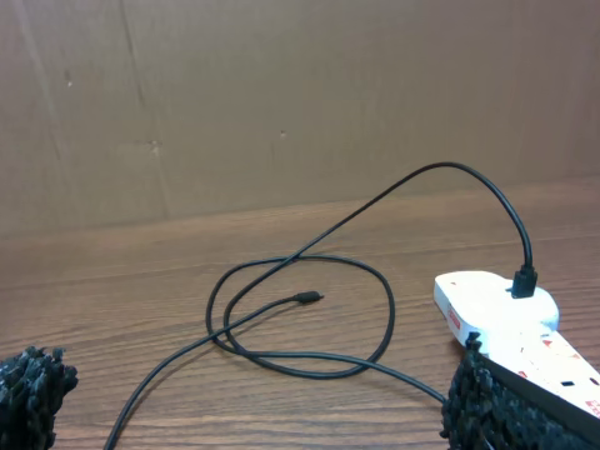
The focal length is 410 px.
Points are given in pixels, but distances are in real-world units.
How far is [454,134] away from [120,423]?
550 mm

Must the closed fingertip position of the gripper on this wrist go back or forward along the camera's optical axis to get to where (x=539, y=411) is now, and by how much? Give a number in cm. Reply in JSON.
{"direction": "back", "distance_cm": 2.3}

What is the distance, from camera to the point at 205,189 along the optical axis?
615 mm

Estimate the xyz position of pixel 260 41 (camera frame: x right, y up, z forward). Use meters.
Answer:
(-0.053, 0.244, 0.535)

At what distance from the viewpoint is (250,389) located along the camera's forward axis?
0.319 m

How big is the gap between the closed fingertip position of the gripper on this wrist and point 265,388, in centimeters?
24.5

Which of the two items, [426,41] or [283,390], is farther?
[426,41]

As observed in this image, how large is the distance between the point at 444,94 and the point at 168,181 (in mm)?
418

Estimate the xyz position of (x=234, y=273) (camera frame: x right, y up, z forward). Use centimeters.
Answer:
(-7.8, -5.6, 47.2)

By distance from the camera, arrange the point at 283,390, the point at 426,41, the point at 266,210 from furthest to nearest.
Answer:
1. the point at 266,210
2. the point at 426,41
3. the point at 283,390

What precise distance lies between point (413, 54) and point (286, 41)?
169 mm

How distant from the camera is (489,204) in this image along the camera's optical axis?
0.584 m

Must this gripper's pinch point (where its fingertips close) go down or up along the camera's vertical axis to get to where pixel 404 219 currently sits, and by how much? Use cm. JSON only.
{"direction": "up", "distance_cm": 4.2}

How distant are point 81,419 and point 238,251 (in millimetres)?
264

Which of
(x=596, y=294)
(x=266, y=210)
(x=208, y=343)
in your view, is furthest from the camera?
(x=266, y=210)

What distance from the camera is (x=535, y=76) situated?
0.581m

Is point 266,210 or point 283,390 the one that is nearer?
point 283,390

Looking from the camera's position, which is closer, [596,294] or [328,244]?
[596,294]

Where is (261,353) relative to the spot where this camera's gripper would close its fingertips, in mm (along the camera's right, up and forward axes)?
(-24, -76, 254)

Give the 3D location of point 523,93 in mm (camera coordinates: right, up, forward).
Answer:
(305, 182, 588)

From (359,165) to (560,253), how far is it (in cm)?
27.2

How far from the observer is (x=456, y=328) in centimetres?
32.2

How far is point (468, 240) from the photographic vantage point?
50.2 centimetres

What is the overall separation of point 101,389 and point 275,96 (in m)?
0.419

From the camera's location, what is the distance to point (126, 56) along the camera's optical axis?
1.735 ft

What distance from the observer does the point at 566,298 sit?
0.395 meters

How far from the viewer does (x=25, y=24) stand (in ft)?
1.646
